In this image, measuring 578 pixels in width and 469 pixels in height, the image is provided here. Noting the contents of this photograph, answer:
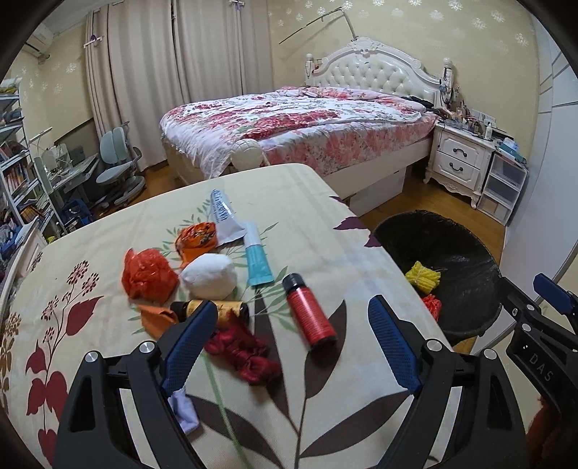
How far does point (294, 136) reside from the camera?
693mm

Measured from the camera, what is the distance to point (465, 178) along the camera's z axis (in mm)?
1296

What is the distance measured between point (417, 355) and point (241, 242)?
22.6cm

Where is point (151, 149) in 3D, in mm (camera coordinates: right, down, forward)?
(-1744, -1168, 2218)

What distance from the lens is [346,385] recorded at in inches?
5.41

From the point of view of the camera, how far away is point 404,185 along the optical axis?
62.92 inches

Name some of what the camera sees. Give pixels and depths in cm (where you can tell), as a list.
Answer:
- dark red crumpled net (243, 353)
- orange scrap (157, 318): 15.7 cm
- black cap (178, 309): 17.0 cm
- orange-red mesh ball (148, 276)
- orange printed wrapper (197, 239): 21.8 cm

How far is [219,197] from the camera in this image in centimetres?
28.9

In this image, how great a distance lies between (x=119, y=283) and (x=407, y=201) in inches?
65.77

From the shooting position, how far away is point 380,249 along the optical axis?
247mm

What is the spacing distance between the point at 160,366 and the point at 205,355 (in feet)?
0.364

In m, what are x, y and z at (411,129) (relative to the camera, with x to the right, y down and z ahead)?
(0.766, -0.719, 1.121)

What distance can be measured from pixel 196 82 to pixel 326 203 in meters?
2.899

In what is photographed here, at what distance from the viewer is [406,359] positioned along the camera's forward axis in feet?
0.222

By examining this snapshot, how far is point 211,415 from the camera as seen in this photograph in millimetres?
120

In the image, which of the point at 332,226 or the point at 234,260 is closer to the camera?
the point at 234,260

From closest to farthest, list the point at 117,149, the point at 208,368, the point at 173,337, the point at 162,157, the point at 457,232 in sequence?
the point at 173,337, the point at 208,368, the point at 457,232, the point at 117,149, the point at 162,157

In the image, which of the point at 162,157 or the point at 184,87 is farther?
the point at 162,157
